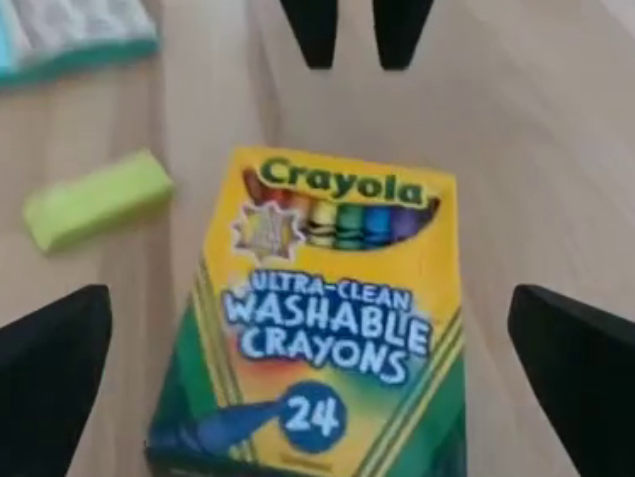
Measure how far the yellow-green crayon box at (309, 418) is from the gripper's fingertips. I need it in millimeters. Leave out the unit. 32
